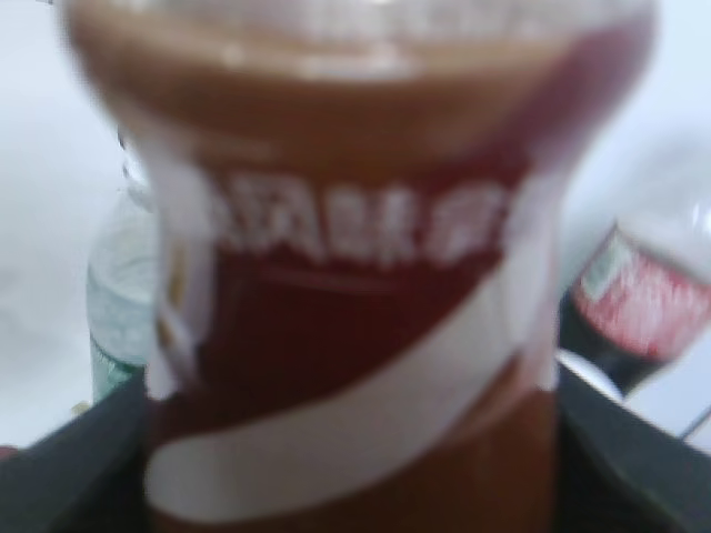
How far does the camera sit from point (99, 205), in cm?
36.0 centimetres
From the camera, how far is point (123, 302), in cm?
20.8 centimetres
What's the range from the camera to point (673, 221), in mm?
241 millimetres
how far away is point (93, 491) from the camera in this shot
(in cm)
6.2 centimetres
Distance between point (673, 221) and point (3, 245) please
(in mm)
353 millimetres
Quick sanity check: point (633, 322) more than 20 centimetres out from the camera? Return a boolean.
true
